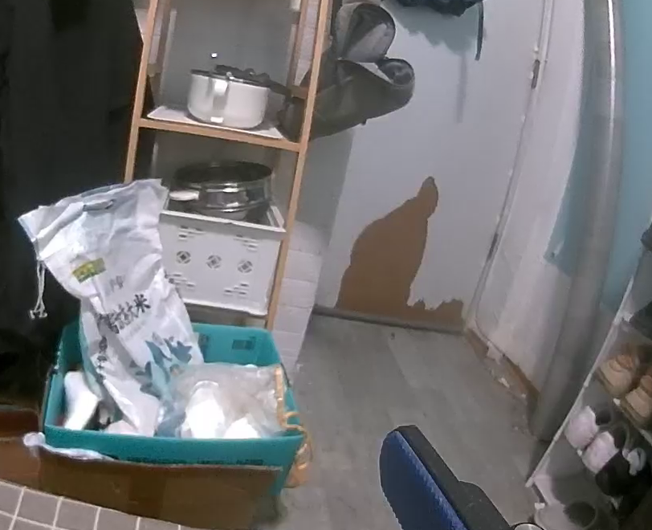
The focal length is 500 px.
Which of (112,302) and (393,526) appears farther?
(393,526)

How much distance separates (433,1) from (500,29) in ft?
1.136

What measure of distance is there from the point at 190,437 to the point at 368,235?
127.1cm

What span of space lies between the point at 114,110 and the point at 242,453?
60.8 cm

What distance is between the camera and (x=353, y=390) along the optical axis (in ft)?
4.782

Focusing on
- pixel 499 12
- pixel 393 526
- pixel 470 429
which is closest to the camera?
pixel 393 526

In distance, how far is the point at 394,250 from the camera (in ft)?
6.012

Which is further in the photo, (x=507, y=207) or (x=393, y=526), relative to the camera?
(x=507, y=207)

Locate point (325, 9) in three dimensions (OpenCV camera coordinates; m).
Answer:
(0.023, -0.440, 0.784)

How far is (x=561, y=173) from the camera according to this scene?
1632 mm

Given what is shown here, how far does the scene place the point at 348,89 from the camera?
871mm

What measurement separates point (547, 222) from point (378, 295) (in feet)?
2.327

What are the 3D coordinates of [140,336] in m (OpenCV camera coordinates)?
(-0.254, 0.099, 0.642)

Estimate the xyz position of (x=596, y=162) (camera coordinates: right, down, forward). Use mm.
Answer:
(858, -315, 1352)

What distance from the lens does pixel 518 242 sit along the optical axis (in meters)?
1.812

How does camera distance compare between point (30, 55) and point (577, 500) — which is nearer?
point (30, 55)

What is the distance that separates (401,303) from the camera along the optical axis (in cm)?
192.6

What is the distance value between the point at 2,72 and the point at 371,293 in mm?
1518

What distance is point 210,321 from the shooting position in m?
0.874

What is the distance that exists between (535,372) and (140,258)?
1.511 meters

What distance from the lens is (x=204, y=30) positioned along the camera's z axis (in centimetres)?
98.6

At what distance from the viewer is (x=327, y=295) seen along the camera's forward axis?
6.062 feet

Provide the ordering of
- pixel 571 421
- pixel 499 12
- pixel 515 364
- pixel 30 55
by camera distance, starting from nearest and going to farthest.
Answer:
pixel 30 55 < pixel 571 421 < pixel 499 12 < pixel 515 364
